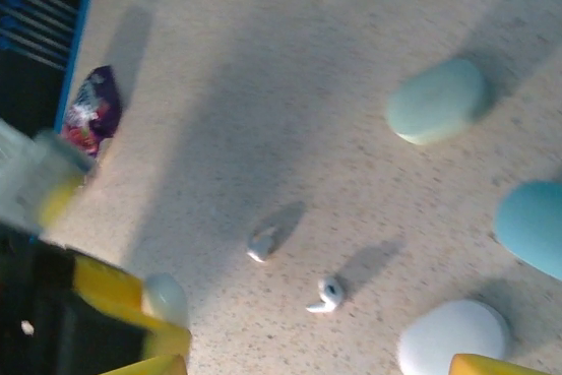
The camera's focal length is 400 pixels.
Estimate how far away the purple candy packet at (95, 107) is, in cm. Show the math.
Real size ≈ 6.8 cm
Edges: (76, 97), (119, 121)
Apparent size = √((119 - 76)² + (121 - 97)²) = 49 px
Depth = focal length × real size / apparent size = 400 × 6.8 / 49 = 55.5 cm
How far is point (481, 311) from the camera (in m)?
0.200
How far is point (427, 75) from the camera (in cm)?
23.8
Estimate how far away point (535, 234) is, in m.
0.190
